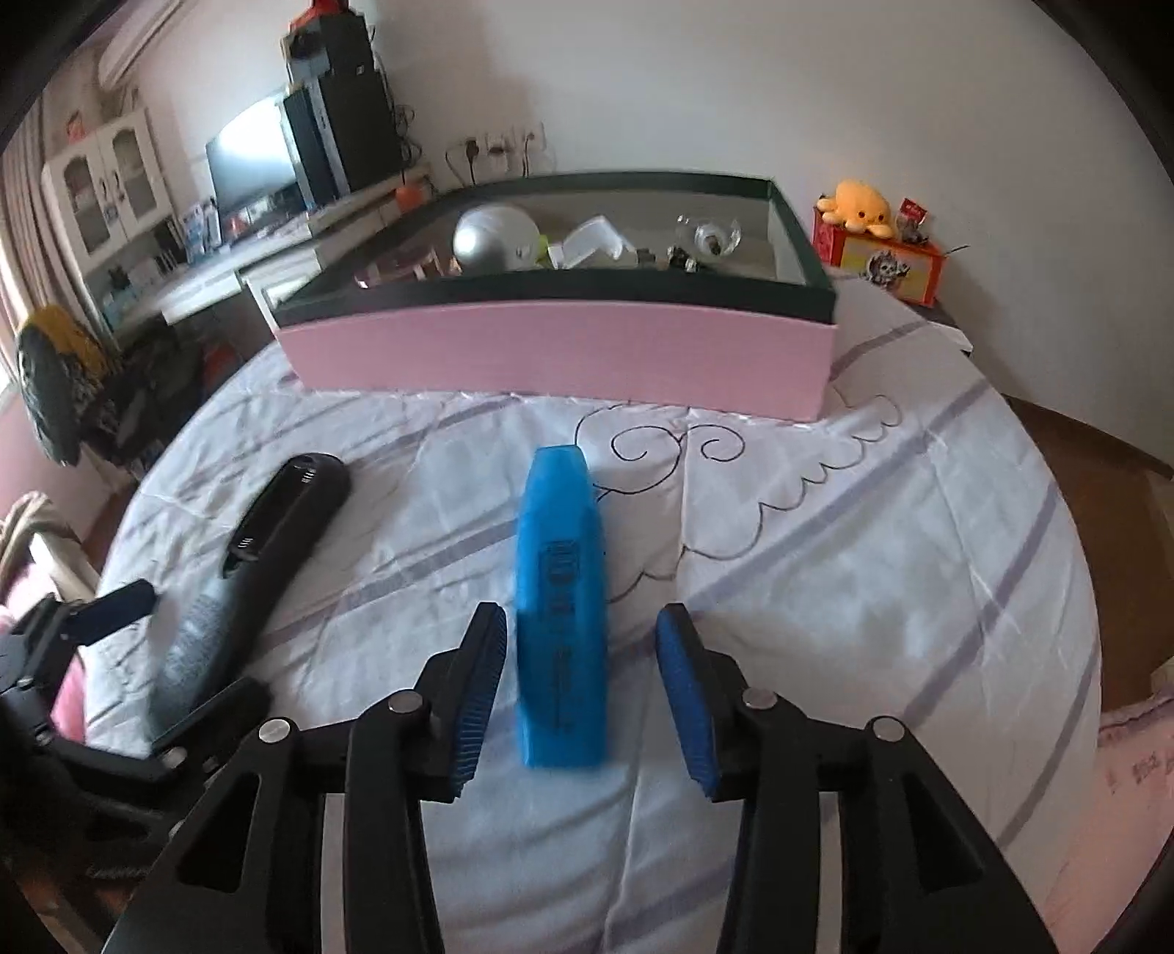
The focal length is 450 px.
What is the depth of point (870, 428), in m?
0.158
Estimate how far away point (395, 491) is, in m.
0.169
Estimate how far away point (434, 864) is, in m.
0.083
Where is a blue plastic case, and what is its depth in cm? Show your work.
Location: (560, 609)
Opposite edges: (512, 607), (607, 607)
Span in the image = 607 − 512 = 95 px
Real span ≈ 2.5 cm
Distance = focal length × real span / span in the image = 450 × 2.5 / 95 = 11.8 cm
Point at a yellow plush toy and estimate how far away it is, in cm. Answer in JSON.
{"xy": [858, 205], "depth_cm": 71.1}
